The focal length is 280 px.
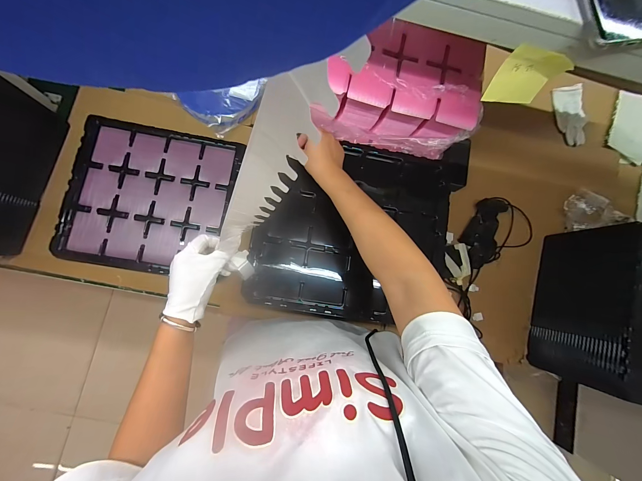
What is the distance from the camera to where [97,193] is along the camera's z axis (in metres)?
0.639

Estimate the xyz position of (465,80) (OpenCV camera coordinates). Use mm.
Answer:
(257, -284, 500)

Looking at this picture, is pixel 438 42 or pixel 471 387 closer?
pixel 471 387

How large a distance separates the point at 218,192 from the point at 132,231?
206mm

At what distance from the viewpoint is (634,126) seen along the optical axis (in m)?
0.796

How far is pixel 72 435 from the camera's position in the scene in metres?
1.182

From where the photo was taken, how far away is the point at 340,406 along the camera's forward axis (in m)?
0.255

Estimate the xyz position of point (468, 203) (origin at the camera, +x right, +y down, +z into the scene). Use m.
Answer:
(0.423, -0.106, 0.812)

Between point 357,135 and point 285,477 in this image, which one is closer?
point 285,477

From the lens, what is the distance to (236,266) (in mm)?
441

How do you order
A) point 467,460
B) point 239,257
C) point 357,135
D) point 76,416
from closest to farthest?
point 467,460
point 239,257
point 357,135
point 76,416

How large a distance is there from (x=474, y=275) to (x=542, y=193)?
34.1cm

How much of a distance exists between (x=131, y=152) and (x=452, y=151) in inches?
30.45

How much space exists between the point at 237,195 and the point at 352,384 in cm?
53.2

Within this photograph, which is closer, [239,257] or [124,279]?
[239,257]

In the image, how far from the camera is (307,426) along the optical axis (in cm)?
24.5

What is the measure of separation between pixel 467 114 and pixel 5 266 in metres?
1.004

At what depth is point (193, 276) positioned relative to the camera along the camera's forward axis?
0.399 metres

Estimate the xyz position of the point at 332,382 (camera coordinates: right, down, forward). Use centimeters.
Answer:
(1.2, 14.3, 28.3)

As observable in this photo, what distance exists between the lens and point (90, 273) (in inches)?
24.85

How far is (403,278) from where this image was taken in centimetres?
36.1

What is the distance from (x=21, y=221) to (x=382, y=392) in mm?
1022

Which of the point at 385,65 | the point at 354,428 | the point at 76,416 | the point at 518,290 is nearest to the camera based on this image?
the point at 354,428
